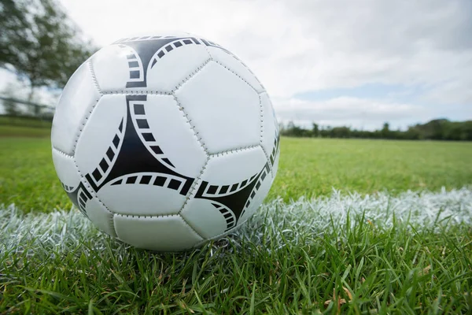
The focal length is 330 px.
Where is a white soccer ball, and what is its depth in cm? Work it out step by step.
Location: (166, 142)
Edges: (54, 116), (276, 165)
Size in pixels = sqrt((276 - 54)^2 + (165 - 116)^2) = 227 px
Physical size ≈ 22.0 cm
Depth = focal length * physical size / size in pixels = 330 * 22.0 / 227 = 32.0 cm
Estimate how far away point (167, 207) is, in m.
0.313
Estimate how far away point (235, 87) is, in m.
0.336
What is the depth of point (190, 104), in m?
0.305
